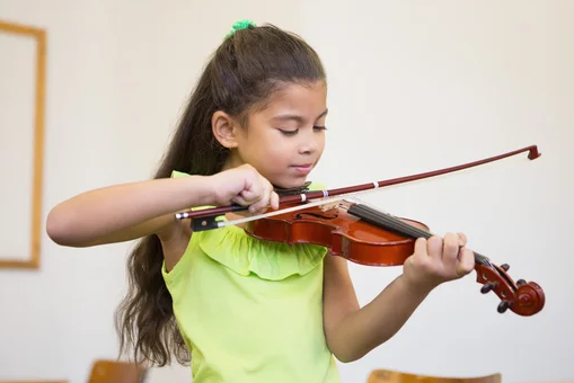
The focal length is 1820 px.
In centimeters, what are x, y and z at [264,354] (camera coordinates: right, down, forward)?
(-4, 25, 284)

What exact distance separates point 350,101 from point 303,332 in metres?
3.74

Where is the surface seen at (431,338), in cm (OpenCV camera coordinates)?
(54, 55, 680)

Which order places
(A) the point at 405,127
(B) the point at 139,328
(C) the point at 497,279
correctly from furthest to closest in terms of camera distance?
(A) the point at 405,127
(B) the point at 139,328
(C) the point at 497,279

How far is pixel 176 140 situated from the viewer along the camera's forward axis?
350cm

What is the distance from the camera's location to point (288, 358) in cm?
285

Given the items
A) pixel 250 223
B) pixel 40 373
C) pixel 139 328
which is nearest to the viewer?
pixel 250 223

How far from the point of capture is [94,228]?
8.57 ft

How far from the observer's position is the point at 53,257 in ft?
27.7

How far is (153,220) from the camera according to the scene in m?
2.92

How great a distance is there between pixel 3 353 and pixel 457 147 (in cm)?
245

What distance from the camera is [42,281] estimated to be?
8.39 metres

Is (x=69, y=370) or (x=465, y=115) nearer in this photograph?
(x=465, y=115)

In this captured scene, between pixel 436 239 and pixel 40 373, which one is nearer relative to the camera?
pixel 436 239

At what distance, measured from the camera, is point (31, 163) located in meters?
8.43

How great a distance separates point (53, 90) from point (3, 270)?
92 centimetres

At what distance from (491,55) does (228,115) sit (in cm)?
408

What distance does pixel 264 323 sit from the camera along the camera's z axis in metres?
2.87

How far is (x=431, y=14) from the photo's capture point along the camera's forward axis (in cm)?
693

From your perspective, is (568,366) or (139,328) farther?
(568,366)

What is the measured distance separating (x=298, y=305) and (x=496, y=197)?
4.23 m

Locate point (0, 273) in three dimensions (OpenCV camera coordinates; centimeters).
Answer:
(-129, 37, 824)

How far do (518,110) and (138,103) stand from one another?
2.14 metres
